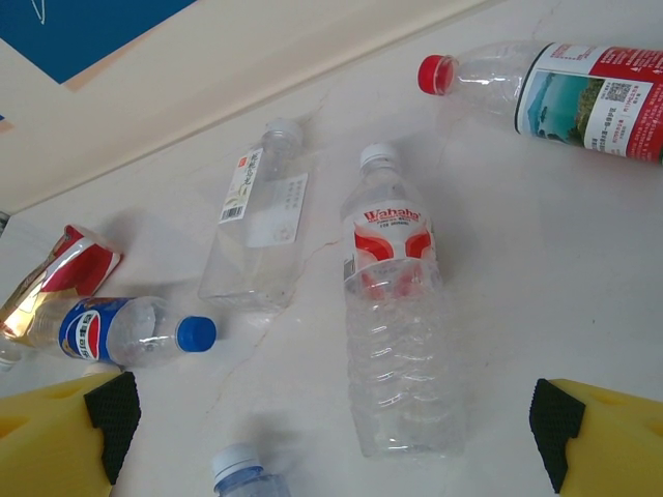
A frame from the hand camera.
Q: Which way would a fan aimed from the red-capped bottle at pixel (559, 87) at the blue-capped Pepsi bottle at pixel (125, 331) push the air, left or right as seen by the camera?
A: left
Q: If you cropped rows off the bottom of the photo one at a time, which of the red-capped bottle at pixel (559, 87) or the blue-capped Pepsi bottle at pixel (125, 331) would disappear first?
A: the blue-capped Pepsi bottle
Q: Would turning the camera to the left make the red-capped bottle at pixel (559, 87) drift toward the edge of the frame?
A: yes
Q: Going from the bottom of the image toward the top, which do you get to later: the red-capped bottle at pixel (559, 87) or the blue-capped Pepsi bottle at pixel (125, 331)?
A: the red-capped bottle
